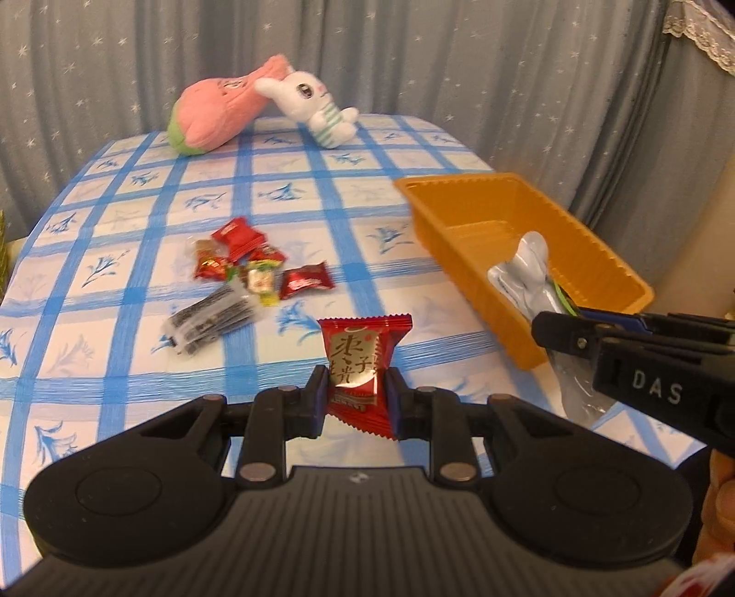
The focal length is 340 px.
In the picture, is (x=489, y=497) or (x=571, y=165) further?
(x=571, y=165)

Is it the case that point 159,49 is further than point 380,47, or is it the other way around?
point 380,47

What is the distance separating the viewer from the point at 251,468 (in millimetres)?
61

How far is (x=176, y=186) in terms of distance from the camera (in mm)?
444

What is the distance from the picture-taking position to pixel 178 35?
518mm

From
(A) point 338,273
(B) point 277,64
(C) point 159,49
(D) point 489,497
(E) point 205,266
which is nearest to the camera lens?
(D) point 489,497

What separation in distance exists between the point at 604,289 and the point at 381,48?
719mm

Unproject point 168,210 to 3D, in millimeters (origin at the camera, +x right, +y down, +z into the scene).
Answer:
(-249, -105, 394)

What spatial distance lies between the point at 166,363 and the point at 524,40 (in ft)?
3.775

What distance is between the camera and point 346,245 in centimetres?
38.0

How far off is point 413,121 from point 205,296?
0.660m

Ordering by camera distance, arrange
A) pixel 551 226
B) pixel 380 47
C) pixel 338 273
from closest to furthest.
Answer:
1. pixel 338 273
2. pixel 551 226
3. pixel 380 47

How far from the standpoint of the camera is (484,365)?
0.921 feet

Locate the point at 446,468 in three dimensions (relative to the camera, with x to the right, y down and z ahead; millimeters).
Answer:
(18, 36, 61)

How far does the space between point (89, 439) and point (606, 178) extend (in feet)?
5.331

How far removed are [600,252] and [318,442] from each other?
1.193 ft

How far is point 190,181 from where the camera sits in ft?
1.499

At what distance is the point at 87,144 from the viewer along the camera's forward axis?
0.605 meters

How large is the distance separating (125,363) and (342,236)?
0.874 feet

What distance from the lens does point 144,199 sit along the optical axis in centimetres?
41.3

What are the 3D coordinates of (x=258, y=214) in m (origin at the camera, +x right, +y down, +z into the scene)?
(-0.123, -0.094, 0.403)

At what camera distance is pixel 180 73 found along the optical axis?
595 millimetres

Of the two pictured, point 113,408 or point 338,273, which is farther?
point 338,273
